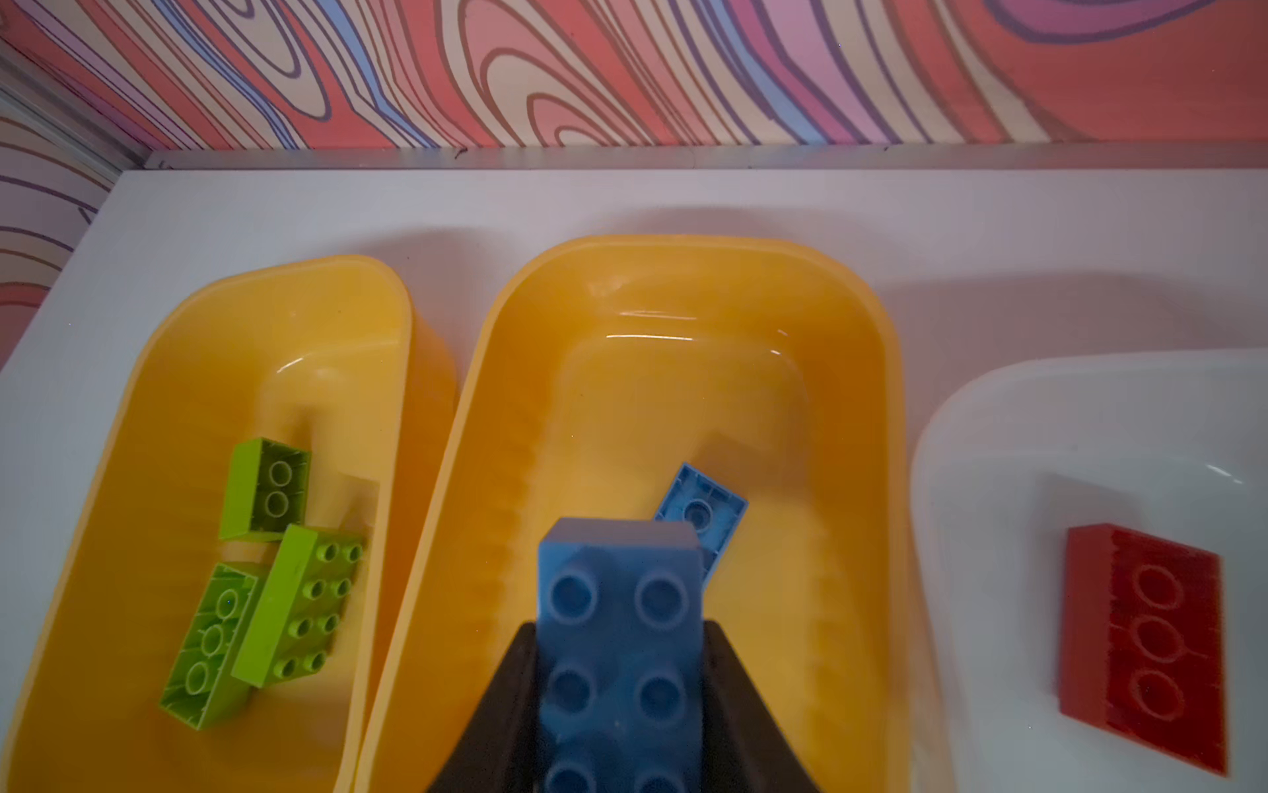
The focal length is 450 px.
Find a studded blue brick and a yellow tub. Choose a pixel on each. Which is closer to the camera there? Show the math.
Studded blue brick: pixel (618, 571), depth ≈ 8.4 cm
Yellow tub: pixel (662, 351), depth ≈ 23.8 cm
Compare the depths: 8.4 < 23.8
Answer: studded blue brick
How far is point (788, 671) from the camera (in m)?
0.18
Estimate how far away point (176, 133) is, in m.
0.43
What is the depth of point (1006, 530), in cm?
18.1
